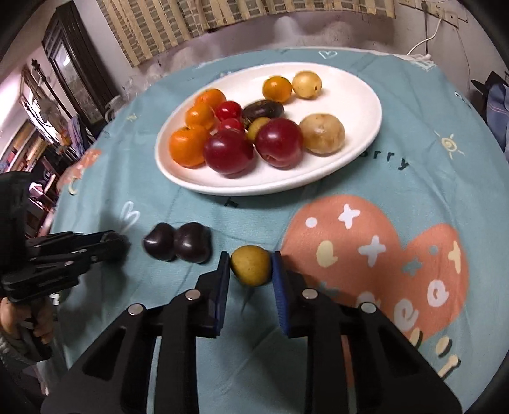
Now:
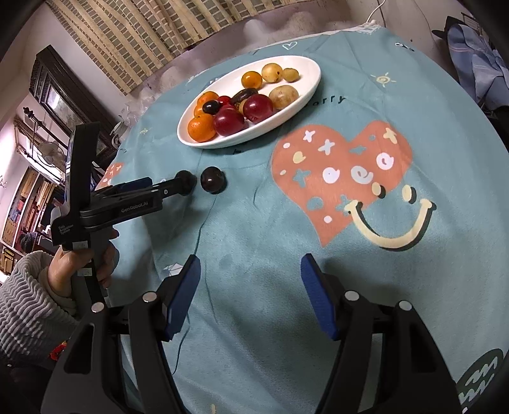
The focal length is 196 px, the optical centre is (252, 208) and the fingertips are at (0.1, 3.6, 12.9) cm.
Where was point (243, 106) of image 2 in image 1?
[257, 132]
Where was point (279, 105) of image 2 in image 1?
[315, 146]
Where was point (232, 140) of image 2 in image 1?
[226, 186]
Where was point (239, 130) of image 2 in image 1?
[241, 170]
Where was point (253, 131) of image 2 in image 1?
[264, 185]
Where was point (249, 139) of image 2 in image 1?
[255, 193]
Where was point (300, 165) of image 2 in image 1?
[327, 273]
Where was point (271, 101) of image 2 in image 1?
[302, 134]
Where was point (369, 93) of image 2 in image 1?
[437, 163]
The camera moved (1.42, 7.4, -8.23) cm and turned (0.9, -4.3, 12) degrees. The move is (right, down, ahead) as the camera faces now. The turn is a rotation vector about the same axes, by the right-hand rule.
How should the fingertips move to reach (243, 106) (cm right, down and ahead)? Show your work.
Same point in image 1: (257, 132)
Lens distortion: too large to triangulate
Depth: about 23.0 cm
Right of the camera: about -1.1 cm
Down from the camera: about -13.2 cm
Offset = (right, down, depth) - fingertips = (-1.1, -13.2, 23.0) - (0.1, 3.6, 12.9) = (-1.2, -16.8, 10.1) cm
Between the fingers? no
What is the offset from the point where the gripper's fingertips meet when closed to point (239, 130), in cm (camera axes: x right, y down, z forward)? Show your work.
Same point in image 1: (241, 170)
Lens distortion: too large to triangulate
Depth: about 24.3 cm
Right of the camera: about -1.7 cm
Down from the camera: about -10.2 cm
Offset = (right, down, depth) - fingertips = (-1.7, -10.2, 24.3) - (0.1, 3.6, 12.9) = (-1.8, -13.8, 11.4) cm
Between the fingers? no
